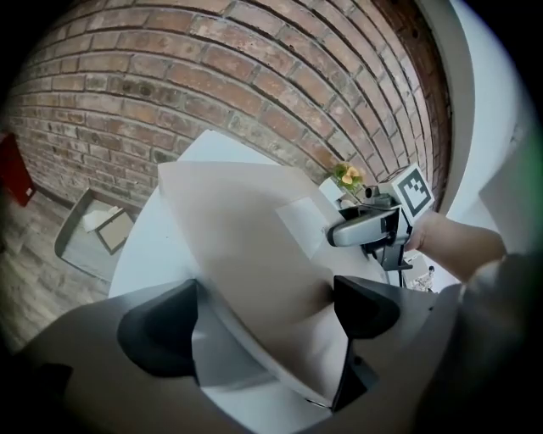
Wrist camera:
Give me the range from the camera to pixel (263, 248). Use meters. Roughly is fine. Its depth is about 0.11 m.
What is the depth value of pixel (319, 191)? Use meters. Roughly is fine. Looks like 0.23 m.
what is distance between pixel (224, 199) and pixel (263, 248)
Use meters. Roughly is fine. Somewhere around 0.05 m.
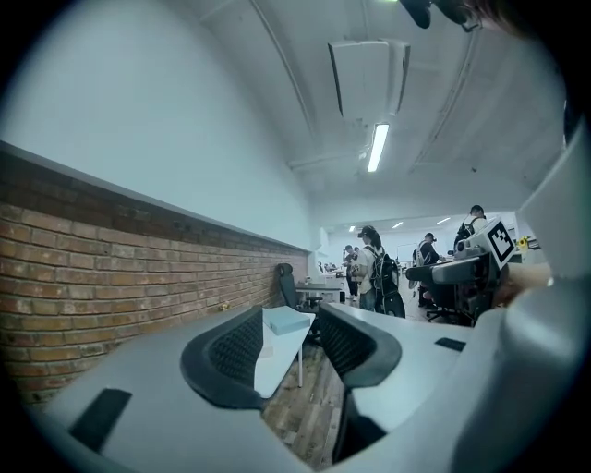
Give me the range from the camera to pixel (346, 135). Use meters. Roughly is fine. Its depth is about 1.96 m.
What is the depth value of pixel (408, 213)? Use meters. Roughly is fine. Looks like 2.83 m.
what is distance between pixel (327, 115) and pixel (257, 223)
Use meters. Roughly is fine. Somewhere around 1.92 m.
